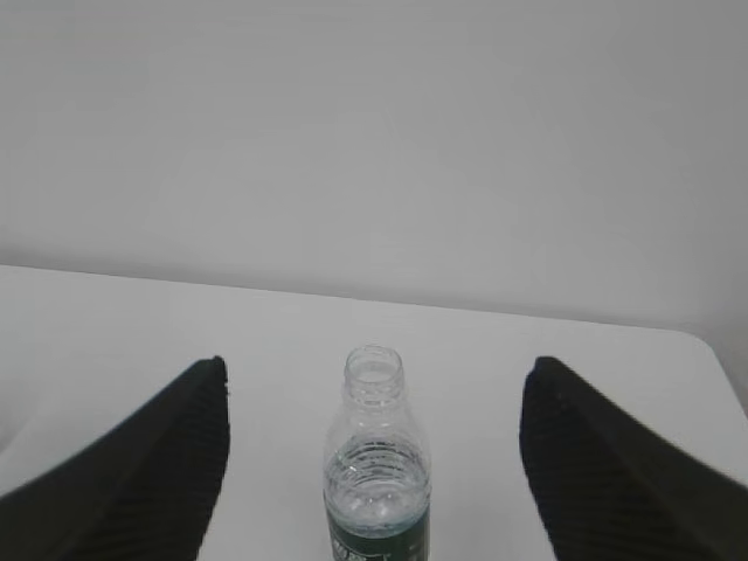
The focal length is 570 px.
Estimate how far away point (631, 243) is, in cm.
53.3
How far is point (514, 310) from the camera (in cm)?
60.1
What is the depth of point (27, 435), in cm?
46.3
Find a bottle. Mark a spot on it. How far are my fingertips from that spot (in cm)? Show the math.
Where the fingertips would meet: pixel (371, 380), depth ≈ 12.1 cm
Bottle: pixel (376, 469), depth ≈ 29.8 cm
Forward = object depth − fingertip depth = 29.8 − 12.1 = 17.7 cm
Right of the fingertips ≈ 0.1 cm
Down from the fingertips ≈ 8.3 cm
Distance = √(forward² + right² + down²) = √(17.7² + 0.1² + 8.3²) = 19.5 cm
